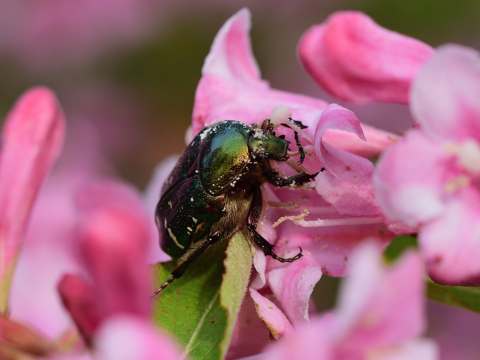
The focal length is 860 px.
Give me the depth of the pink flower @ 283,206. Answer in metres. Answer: That's 0.087 metres.
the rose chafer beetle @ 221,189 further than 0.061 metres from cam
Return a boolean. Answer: True
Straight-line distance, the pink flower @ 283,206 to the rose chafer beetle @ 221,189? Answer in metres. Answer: Just about 0.007 metres.
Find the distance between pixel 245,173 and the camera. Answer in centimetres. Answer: About 8.8 centimetres from the camera.
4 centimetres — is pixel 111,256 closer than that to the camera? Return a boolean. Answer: False
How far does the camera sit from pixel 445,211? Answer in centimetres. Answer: It's 6.7 centimetres away.
